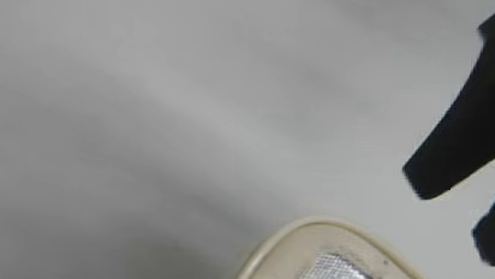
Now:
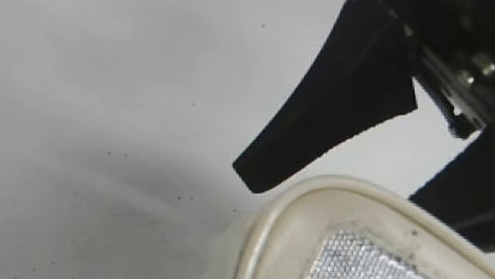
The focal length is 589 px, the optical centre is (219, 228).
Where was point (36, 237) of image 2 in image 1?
[94, 251]
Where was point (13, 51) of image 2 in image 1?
[92, 112]
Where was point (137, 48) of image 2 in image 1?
[187, 112]
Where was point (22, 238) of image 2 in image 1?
[83, 251]
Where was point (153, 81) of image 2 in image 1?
[197, 138]
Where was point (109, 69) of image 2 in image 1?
[164, 127]
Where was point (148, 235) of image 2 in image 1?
[180, 257]
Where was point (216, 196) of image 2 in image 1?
[240, 231]
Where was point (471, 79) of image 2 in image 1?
moved
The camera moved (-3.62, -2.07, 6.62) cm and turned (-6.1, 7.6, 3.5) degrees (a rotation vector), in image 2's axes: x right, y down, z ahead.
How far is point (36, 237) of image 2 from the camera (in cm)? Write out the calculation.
Match in image 1: (94, 251)
Lens distortion: small
Corrected for the turn = (94, 251) rotated by (6.1, -7.6, -3.5) degrees = (9, 198)
Disparity in y = 198 − 237 = -39 px
Pixels from centre = 198 − 228 = -30 px
Depth = (focal length × move down − pixels from centre × move ahead) / disparity = (589 × (-2.07) − (-30) × 6.62) / (-39) = (-1219.23 − (-198.6)) / (-39) = -1020.63 / (-39) = 26.2 cm
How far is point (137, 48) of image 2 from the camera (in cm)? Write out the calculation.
Match in image 1: (187, 112)
Lens distortion: small
Corrected for the turn = (187, 112) rotated by (6.1, -7.6, -3.5) degrees = (96, 47)
Disparity in x = 96 − 137 = -41 px
Pixels from centre = 96 − 219 = -123 px
Depth = (focal length × move right − pixels from centre × move ahead) / disparity = (589 × (-3.62) − (-123) × 6.62) / (-41) = (-2132.18 − (-814.26)) / (-41) = -1317.92 / (-41) = 32.1 cm
